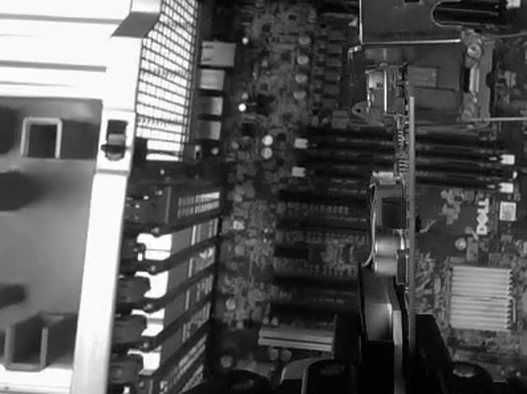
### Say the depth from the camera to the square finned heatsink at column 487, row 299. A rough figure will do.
About 38 centimetres.

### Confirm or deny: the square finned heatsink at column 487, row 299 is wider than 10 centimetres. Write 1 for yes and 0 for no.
0

